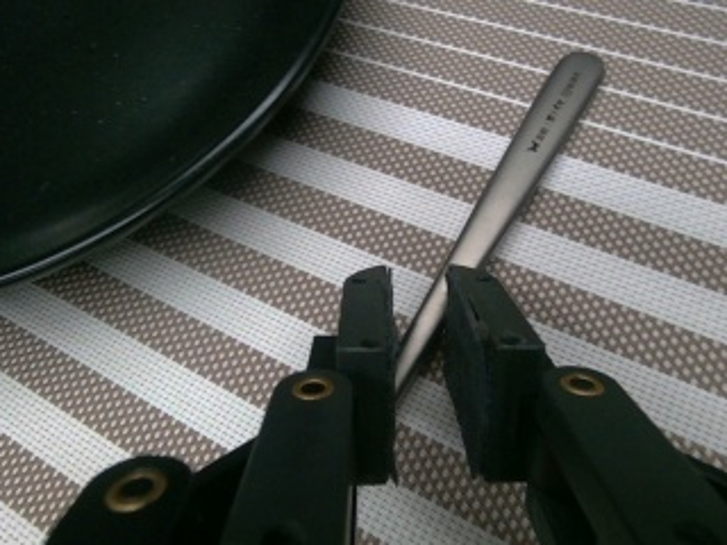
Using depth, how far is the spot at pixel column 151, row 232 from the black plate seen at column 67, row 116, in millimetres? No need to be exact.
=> 48 millimetres
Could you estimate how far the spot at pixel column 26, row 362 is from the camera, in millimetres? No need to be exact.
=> 130 millimetres
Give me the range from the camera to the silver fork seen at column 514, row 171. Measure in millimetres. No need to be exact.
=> 122 millimetres
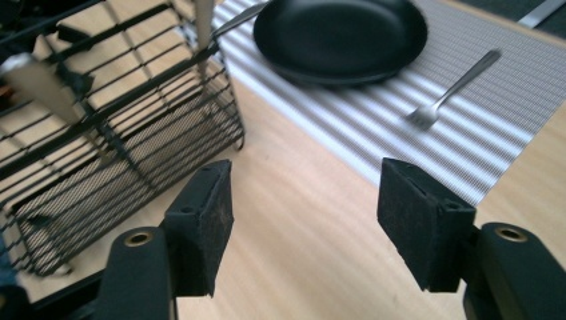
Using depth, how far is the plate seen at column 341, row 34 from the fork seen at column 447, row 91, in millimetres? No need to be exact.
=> 151 millimetres
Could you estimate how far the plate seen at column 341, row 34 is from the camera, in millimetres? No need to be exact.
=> 379 millimetres
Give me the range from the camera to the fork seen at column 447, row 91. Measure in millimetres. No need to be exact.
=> 315 millimetres
